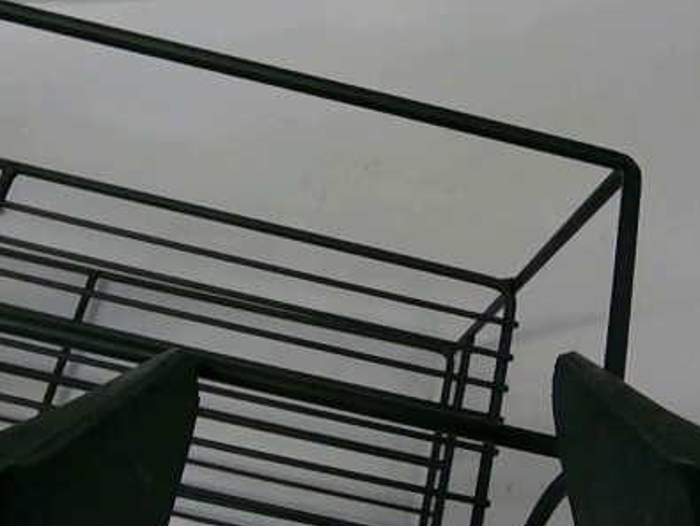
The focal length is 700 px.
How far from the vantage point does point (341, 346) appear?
0.409m

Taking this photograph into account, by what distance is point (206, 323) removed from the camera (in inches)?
16.02

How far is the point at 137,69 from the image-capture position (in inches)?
18.24

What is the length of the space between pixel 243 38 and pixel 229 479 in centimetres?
28.6

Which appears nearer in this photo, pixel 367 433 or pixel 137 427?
pixel 137 427

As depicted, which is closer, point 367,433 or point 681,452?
point 681,452

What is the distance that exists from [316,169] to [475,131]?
26.8cm

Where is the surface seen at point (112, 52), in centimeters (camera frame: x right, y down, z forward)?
(-15.4, -13.7, 46.6)

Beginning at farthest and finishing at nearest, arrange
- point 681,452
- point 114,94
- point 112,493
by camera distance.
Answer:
point 114,94, point 112,493, point 681,452

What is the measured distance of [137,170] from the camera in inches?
17.28

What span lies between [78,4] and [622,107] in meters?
0.380

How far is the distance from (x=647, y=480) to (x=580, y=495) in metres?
0.037

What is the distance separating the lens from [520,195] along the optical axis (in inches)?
17.81

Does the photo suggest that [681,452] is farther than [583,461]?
No

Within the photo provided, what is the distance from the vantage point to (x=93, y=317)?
0.403m

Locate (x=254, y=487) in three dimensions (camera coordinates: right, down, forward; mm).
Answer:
(-52, 122, 379)

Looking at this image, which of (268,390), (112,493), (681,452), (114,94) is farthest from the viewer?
(114,94)

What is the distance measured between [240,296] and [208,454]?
9.1 cm

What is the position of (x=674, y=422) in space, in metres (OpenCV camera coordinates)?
(0.048, 0.023, 0.098)

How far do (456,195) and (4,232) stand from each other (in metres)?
0.273

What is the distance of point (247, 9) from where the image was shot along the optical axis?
0.486 m

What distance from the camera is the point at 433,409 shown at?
0.158m

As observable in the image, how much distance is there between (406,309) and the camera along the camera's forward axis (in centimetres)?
42.0
